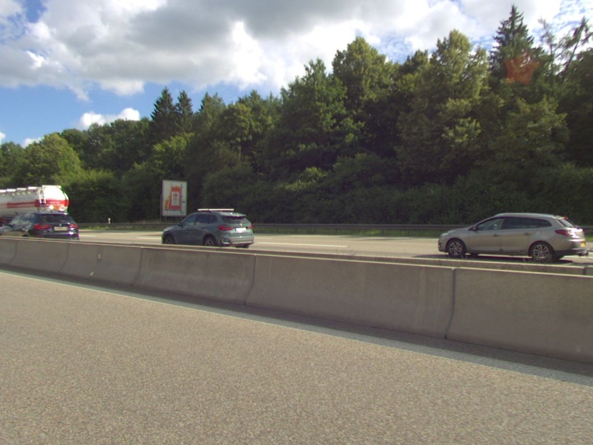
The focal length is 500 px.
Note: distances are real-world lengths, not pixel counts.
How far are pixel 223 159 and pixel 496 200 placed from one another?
39.2 metres

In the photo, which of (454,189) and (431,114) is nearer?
(454,189)

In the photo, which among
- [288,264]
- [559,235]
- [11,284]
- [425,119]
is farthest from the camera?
[425,119]

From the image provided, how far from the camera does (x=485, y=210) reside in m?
33.6

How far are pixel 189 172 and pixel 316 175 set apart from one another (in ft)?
105

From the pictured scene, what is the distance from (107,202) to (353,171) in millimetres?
43337

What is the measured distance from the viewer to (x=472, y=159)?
136 feet

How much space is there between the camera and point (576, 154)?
39.2 meters

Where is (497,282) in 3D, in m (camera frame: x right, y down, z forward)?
(2.26, 0.65, 5.63)

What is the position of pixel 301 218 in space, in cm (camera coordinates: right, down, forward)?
(41, -32, 4549)

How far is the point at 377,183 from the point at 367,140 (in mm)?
15808

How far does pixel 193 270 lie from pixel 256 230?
9.95 metres

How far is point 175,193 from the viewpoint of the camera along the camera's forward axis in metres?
54.1

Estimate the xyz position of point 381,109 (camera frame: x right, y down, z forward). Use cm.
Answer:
(933, -1204, 5454)

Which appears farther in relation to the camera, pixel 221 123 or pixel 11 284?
pixel 221 123

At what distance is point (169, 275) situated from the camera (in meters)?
9.92

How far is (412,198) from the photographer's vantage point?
38058 mm

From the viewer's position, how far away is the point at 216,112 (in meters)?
71.8

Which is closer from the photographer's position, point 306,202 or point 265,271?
point 265,271

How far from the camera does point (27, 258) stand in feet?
48.3

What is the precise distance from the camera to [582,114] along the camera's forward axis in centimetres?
3789

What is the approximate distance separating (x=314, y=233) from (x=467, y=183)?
11.9 metres

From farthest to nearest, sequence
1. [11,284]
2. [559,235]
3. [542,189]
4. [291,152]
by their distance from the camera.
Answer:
[291,152] > [542,189] > [559,235] > [11,284]
